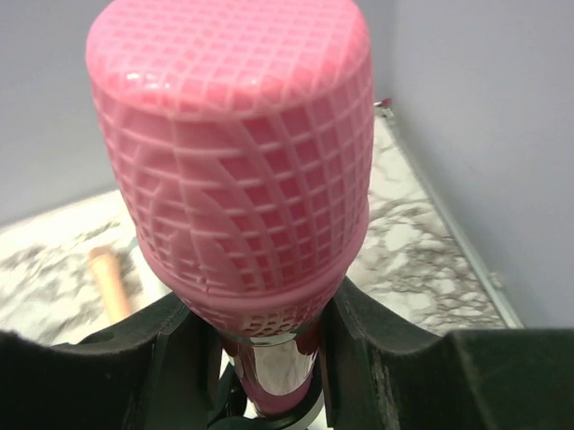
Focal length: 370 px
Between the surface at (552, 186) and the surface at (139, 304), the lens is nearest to the surface at (552, 186).
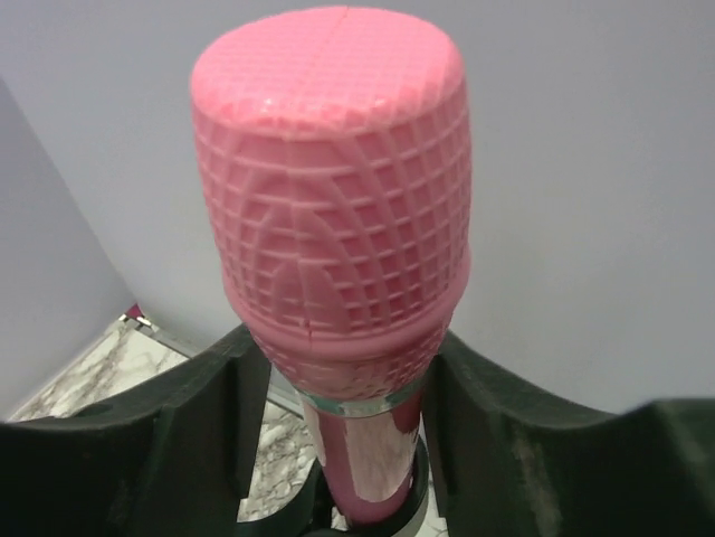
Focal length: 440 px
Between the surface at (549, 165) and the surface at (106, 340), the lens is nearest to the surface at (549, 165).
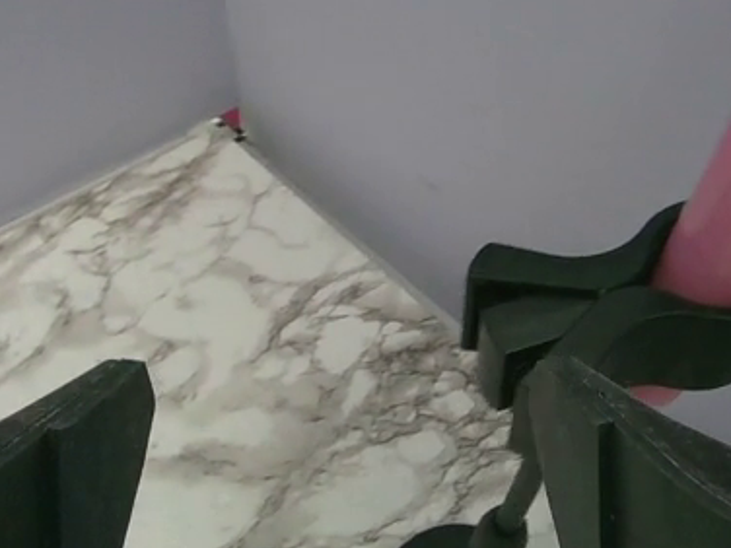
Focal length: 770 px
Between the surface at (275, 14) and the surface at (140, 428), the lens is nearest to the surface at (140, 428).
